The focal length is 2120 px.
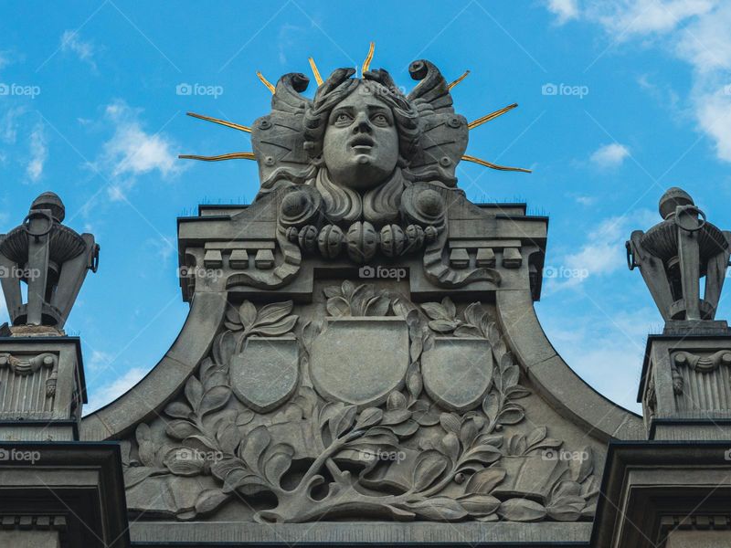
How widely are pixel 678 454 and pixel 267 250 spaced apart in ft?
16.0

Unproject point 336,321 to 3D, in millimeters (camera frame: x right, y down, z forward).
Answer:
(-273, 454, 20078)

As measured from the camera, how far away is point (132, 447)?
758 inches

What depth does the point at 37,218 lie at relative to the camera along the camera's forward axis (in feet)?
65.5

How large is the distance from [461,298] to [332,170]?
1.82 metres

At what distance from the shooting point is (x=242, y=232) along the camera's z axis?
2045 cm

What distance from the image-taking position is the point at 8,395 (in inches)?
738

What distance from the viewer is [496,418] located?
1936cm

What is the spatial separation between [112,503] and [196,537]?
3.34ft

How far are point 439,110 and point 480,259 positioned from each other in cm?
206

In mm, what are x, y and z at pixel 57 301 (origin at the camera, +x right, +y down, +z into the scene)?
(-2865, 259, 19686)

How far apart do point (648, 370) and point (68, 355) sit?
17.1ft

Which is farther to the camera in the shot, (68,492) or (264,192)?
(264,192)

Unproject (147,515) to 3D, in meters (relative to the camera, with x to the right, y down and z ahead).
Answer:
(-1.92, 2.13, 18.67)

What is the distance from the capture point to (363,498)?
18703 millimetres

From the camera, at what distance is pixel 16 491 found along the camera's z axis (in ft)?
57.4

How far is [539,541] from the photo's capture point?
60.6 ft

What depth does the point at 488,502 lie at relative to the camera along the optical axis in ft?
61.3

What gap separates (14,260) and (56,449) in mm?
2906
